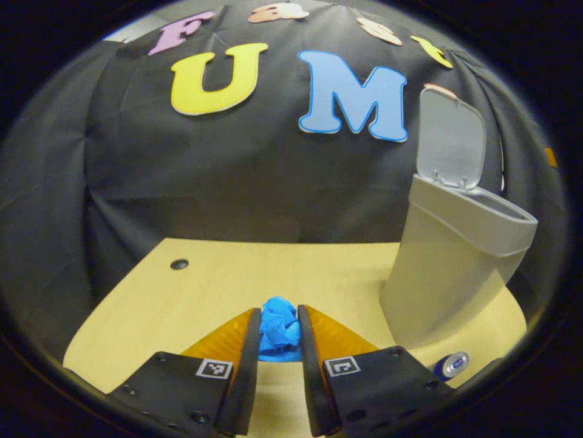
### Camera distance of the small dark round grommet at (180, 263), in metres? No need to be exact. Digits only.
0.47

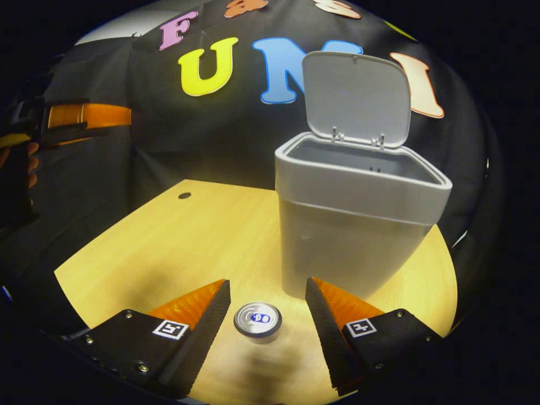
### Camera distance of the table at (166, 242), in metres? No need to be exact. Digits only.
0.42

